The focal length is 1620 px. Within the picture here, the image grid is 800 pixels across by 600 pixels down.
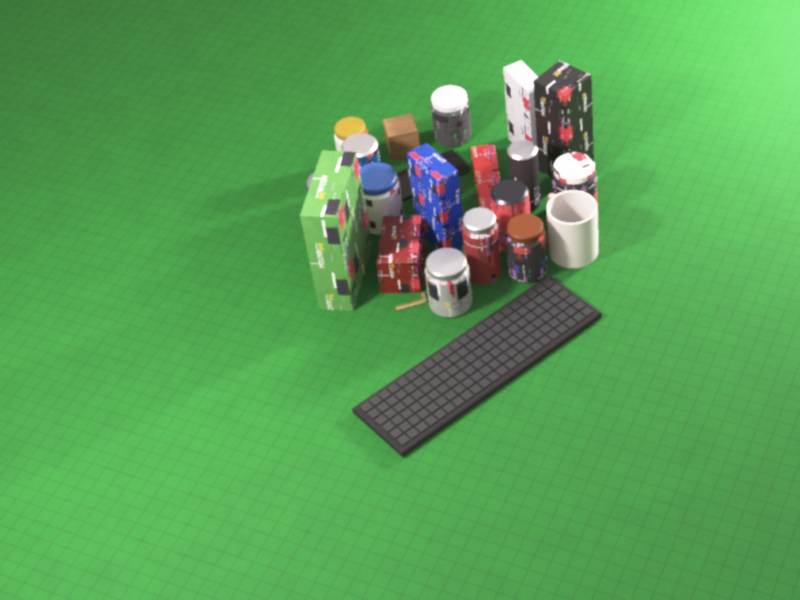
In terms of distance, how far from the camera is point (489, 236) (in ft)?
8.93

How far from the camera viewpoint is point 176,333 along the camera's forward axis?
2801 millimetres

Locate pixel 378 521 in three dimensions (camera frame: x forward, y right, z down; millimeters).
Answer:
(2472, -33, 339)

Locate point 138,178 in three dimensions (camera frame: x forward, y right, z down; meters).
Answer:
(3.106, -0.502, -0.233)

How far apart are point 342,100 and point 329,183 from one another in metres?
0.55

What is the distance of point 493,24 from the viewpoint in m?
3.33

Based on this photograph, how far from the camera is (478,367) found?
264.9cm

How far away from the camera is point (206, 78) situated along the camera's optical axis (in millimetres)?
3306

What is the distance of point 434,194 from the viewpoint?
9.082 ft

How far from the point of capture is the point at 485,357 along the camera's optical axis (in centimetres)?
266.2

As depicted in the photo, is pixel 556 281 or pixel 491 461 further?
pixel 556 281

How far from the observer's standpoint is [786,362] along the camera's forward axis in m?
2.61

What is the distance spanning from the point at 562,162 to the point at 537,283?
0.23 m

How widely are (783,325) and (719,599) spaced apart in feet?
1.81

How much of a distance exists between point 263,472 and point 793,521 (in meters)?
0.82

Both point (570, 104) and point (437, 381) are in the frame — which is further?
point (570, 104)

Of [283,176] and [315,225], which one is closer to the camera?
[315,225]

